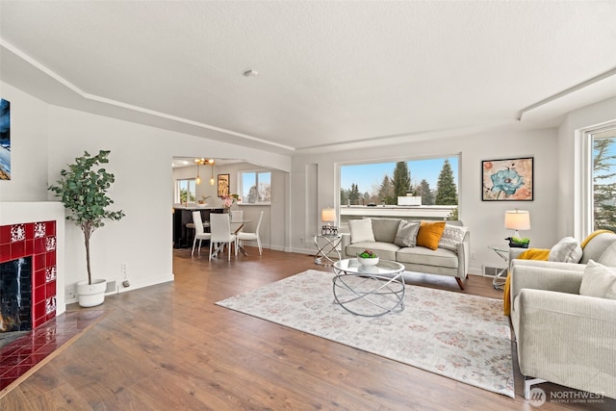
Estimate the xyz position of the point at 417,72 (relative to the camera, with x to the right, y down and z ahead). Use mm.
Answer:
(983, -1195, 2596)

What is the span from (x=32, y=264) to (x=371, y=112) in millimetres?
4024

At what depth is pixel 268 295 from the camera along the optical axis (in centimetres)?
370

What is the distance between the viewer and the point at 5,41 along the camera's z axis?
200cm

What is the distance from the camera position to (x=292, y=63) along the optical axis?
94.3 inches

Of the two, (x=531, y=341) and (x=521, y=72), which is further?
(x=521, y=72)

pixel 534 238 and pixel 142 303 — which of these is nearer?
pixel 142 303

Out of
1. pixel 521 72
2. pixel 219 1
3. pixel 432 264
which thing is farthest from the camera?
pixel 432 264

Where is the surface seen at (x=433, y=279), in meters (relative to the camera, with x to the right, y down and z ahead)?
(1.95, 1.15, 4.48)

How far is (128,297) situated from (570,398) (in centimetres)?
427

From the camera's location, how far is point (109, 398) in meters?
1.76

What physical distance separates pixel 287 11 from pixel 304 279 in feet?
11.6

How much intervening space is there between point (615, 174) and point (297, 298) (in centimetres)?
384

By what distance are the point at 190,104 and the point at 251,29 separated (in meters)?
1.77

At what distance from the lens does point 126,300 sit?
138 inches

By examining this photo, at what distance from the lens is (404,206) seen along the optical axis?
19.1 feet

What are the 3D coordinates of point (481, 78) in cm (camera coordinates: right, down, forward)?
(163, -119, 271)

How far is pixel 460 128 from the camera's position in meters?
4.48

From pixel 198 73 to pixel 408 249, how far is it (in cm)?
360

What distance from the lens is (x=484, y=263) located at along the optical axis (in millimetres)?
4789

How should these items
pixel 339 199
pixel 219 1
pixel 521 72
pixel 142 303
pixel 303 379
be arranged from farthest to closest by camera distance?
pixel 339 199, pixel 142 303, pixel 521 72, pixel 303 379, pixel 219 1

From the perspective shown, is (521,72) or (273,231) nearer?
(521,72)

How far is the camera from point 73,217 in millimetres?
3398
